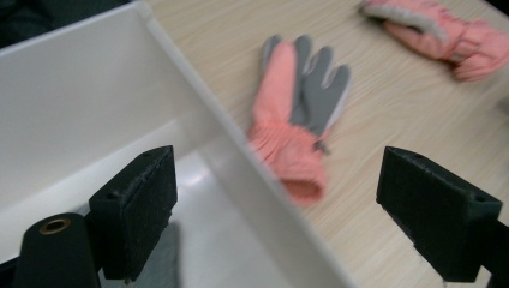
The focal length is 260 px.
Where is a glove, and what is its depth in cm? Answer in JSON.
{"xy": [303, 89], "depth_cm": 29.4}
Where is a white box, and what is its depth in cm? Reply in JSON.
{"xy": [107, 99], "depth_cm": 23.6}
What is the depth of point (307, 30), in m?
0.386
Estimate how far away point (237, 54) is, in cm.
35.6
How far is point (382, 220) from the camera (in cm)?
27.6
